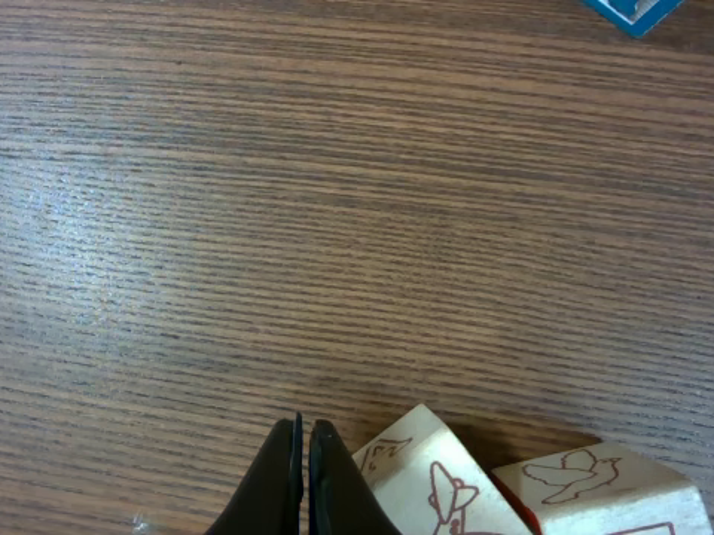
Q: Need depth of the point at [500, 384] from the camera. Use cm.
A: 12.6 centimeters.
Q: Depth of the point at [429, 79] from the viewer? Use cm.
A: I'd say 13.3 centimeters.
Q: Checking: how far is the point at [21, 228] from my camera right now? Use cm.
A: That's 12.5 centimeters.
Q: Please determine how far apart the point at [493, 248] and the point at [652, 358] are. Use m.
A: 0.047 meters or so.
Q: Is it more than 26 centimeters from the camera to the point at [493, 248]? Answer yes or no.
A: No.
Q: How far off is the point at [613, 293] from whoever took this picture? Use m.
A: About 0.129 meters from the camera.
